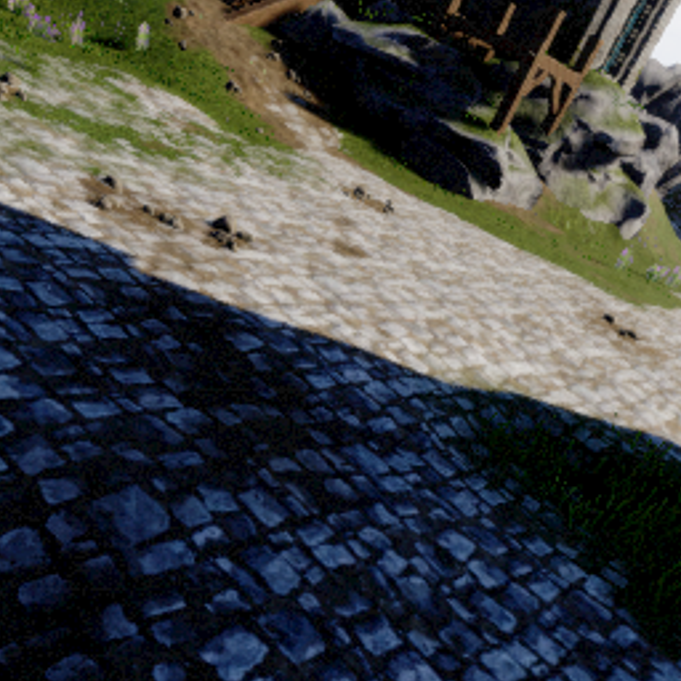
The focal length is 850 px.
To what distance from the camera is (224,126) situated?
1797 centimetres

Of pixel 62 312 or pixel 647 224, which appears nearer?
pixel 62 312

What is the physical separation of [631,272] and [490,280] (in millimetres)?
11045

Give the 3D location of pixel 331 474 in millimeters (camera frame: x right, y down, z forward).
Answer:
(-94, 1099, 6821)

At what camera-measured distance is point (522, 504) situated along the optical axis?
8436 millimetres

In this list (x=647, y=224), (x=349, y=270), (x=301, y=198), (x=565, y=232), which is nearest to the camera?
(x=349, y=270)

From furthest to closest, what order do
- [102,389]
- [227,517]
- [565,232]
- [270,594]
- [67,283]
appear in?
[565,232], [67,283], [102,389], [227,517], [270,594]

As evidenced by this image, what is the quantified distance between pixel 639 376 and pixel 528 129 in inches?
543

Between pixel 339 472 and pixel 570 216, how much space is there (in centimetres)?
2109

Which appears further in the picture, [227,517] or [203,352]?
[203,352]

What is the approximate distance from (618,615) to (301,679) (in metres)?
3.60

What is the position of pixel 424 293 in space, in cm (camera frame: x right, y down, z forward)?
(116, -63, 1256)

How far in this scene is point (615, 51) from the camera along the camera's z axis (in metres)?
30.9

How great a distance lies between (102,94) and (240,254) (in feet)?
22.5

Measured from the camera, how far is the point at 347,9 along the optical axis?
25943mm

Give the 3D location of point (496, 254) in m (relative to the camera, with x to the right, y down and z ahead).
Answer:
(3.13, -1.71, 18.12)

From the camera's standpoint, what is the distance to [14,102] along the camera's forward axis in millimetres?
12317

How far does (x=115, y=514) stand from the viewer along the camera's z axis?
5.09 m

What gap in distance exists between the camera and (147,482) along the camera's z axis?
17.9ft

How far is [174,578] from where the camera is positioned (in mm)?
4943

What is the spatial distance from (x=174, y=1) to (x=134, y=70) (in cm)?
387

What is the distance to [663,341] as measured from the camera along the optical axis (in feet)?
56.8

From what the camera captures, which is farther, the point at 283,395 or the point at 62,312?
the point at 283,395
